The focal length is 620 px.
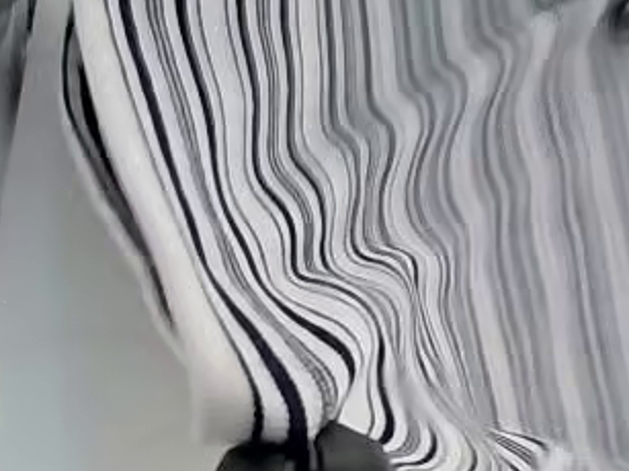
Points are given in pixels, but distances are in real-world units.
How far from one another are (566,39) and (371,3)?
0.11 m

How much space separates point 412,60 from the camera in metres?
0.24

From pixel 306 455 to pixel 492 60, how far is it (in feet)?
0.71

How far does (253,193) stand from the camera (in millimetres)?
169

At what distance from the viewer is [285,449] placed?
0.270 ft

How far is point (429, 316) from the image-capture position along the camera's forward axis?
19.2 centimetres

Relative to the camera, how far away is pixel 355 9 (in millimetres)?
226

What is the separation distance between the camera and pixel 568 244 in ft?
0.79

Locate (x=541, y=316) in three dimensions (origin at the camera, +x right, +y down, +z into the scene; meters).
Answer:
(0.081, 0.029, 0.219)

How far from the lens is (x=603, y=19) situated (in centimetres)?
30.7

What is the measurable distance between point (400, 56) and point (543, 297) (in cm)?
9.9

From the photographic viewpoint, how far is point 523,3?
284 millimetres

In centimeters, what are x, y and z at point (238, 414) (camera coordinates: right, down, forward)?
(-1.1, 2.6, 8.7)

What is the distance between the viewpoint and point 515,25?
0.904ft

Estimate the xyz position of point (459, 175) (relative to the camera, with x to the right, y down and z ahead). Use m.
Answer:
(0.052, -0.021, 0.228)
